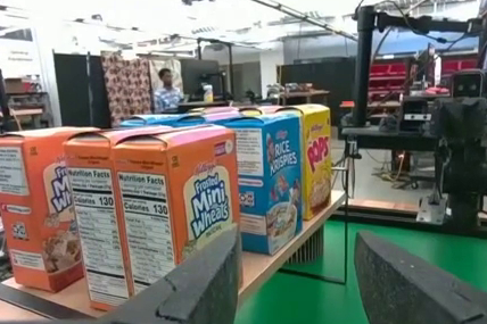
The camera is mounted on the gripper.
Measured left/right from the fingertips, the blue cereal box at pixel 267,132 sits 0.008 meters to the left.
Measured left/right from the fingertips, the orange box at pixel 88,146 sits 0.118 meters to the left.
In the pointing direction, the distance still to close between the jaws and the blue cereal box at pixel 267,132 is 0.214 meters.
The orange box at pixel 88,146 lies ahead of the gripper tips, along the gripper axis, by 0.121 meters.
